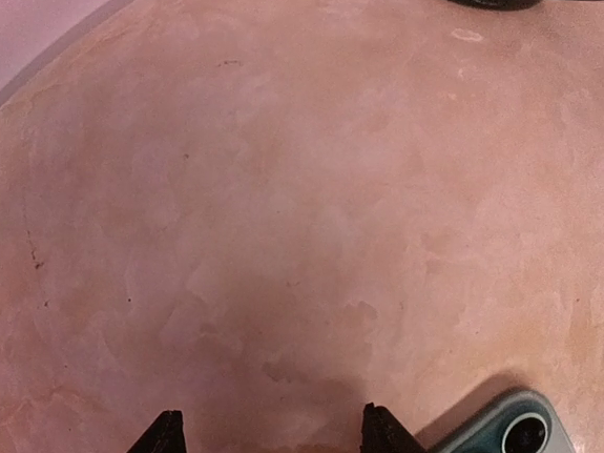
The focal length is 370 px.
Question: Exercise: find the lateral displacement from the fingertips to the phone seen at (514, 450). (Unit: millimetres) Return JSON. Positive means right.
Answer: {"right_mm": 73}

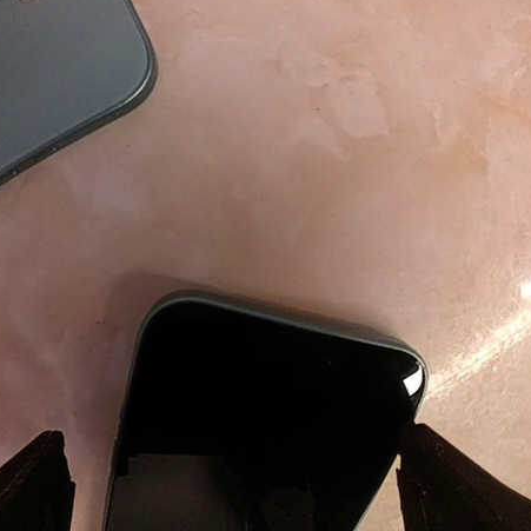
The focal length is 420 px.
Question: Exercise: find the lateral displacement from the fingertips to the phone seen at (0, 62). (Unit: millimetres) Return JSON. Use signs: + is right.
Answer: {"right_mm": -58}

